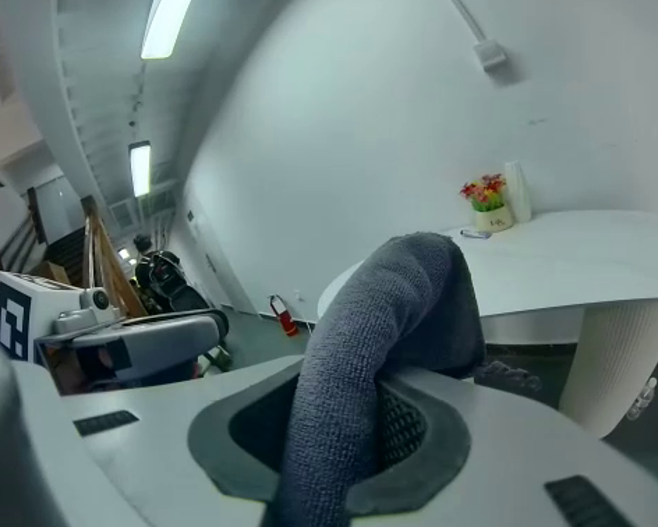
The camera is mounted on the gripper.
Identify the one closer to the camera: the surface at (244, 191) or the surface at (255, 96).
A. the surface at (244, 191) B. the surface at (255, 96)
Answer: B.
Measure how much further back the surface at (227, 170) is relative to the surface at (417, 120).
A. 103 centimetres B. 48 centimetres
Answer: A.
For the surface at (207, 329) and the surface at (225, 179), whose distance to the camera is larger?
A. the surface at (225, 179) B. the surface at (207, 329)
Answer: A.
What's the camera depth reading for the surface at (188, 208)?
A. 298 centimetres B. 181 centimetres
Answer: A.
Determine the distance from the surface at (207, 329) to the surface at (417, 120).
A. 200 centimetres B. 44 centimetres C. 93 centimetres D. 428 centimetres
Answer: C.
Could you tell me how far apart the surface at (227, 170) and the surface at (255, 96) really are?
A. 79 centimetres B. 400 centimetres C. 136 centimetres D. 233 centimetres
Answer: A.
